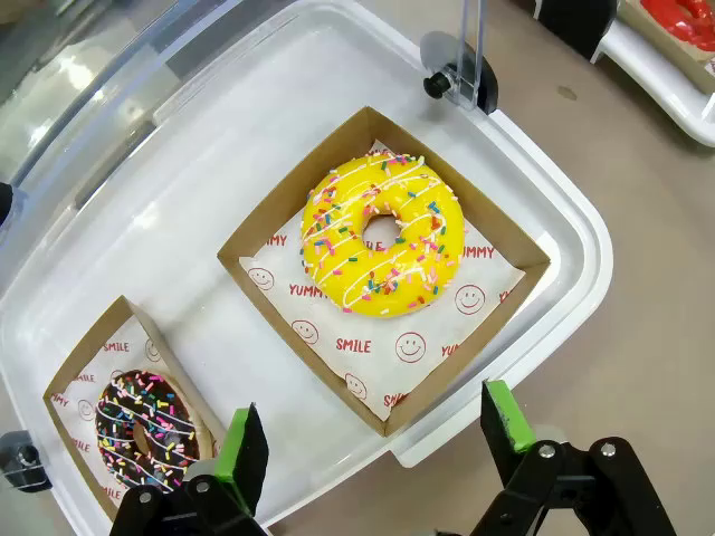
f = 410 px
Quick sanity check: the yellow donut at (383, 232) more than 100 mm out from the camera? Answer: Yes
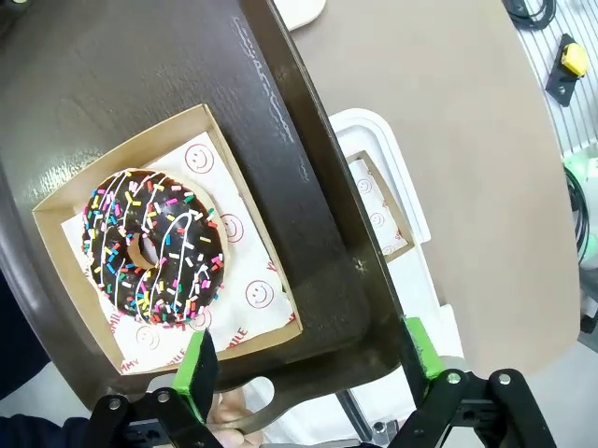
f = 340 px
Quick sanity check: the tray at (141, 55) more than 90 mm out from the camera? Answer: Yes
